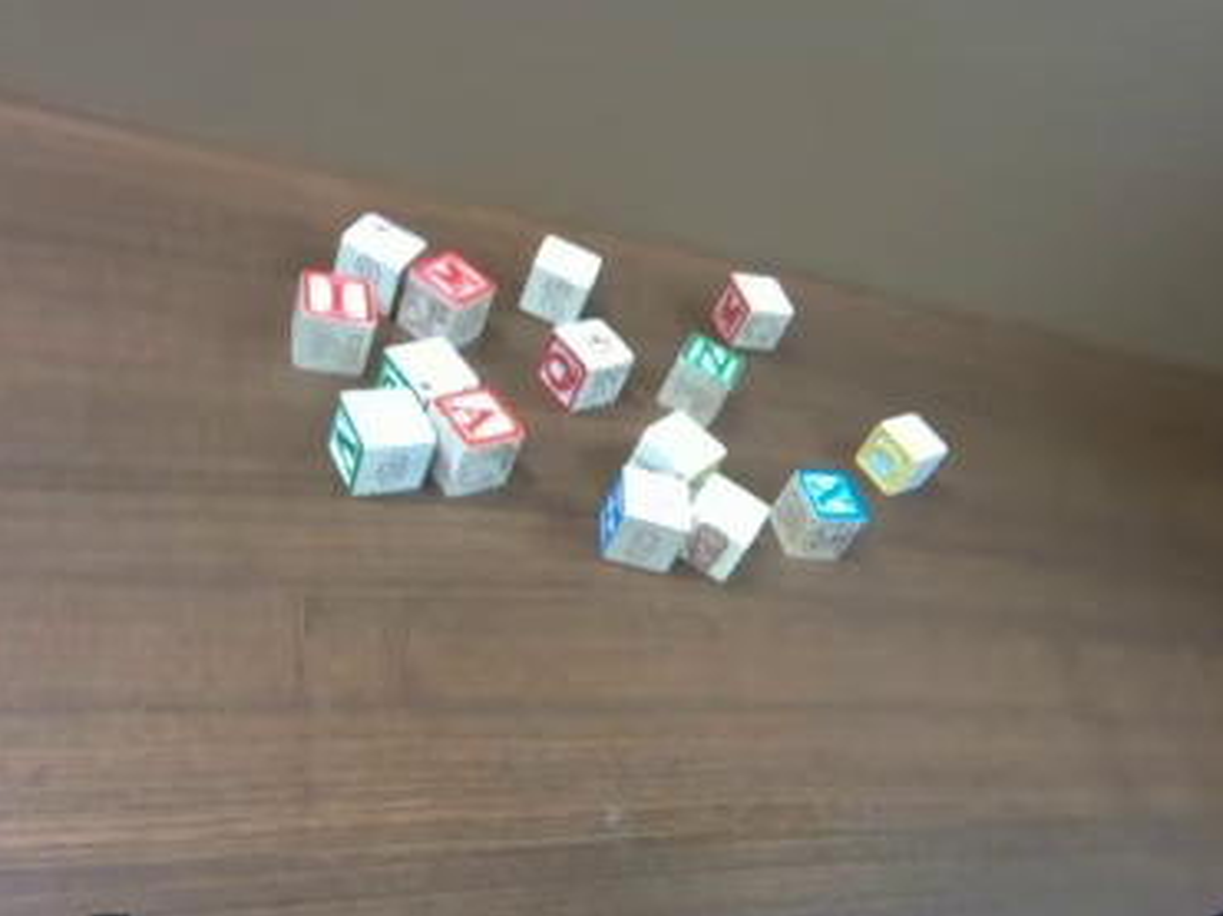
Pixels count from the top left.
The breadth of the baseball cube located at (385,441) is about 4.0 cm.
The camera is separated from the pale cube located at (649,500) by 44.9 cm.
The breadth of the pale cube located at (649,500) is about 3.8 cm.
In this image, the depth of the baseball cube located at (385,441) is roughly 41.2 cm.
